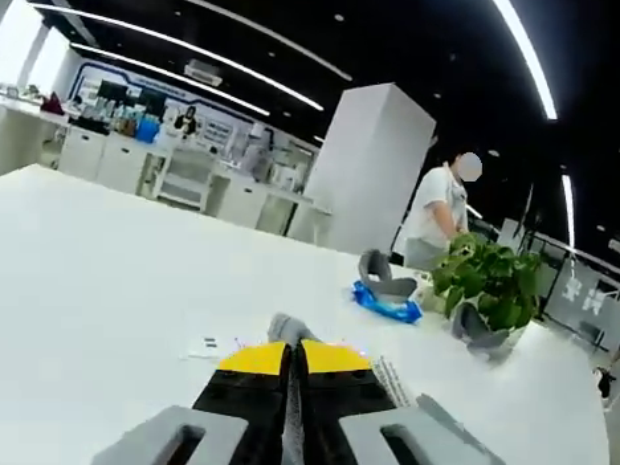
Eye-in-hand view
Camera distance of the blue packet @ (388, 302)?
617 millimeters
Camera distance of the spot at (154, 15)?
3064 millimeters
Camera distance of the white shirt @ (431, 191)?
1452 millimeters
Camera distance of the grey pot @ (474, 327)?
639 millimeters
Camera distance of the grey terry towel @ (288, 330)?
125 millimeters
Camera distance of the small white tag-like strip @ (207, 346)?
286 millimeters
